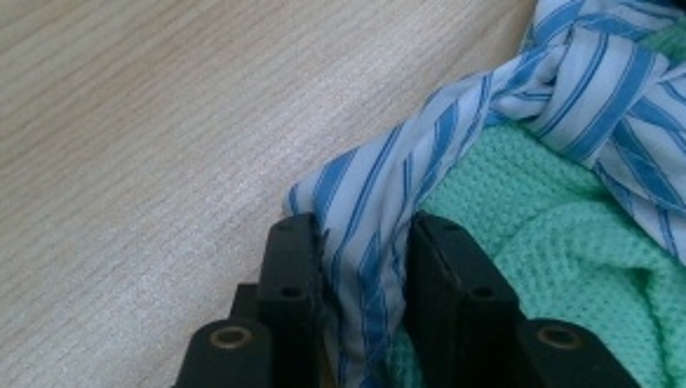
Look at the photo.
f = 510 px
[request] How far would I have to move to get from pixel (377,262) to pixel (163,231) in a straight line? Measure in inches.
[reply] approx 2.0 in
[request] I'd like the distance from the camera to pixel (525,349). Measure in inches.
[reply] I'd say 2.6 in.
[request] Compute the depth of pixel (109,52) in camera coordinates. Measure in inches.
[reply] Roughly 4.5 in.
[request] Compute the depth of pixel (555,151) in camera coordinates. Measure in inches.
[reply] About 3.9 in.
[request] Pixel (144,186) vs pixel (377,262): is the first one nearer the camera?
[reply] no
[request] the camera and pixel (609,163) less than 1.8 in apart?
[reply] no
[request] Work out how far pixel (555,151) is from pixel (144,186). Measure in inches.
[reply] Approximately 3.3 in.
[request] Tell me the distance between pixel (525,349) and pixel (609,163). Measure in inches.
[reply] Just about 1.9 in.
